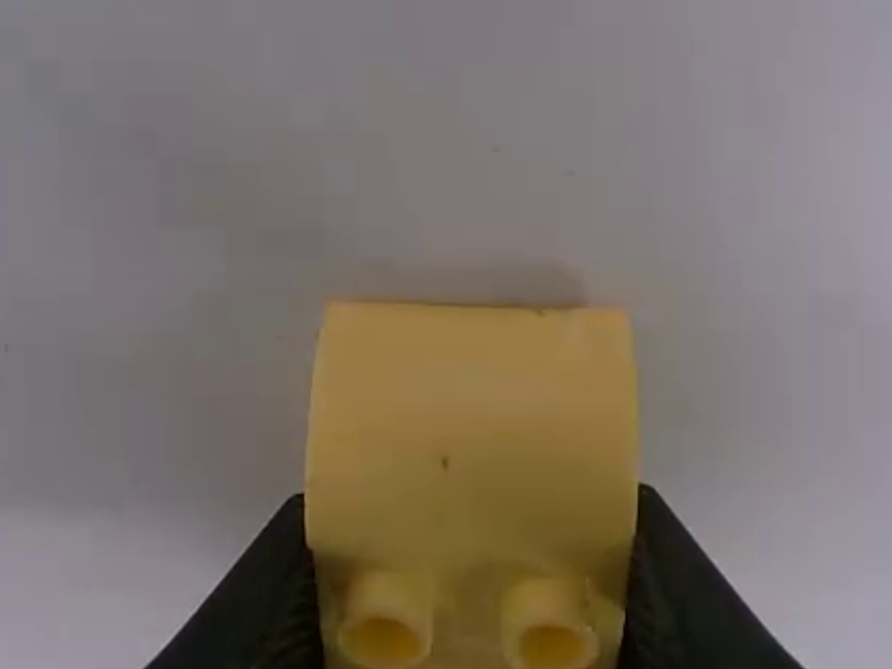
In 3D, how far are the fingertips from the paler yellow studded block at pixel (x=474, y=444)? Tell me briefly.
22 mm.
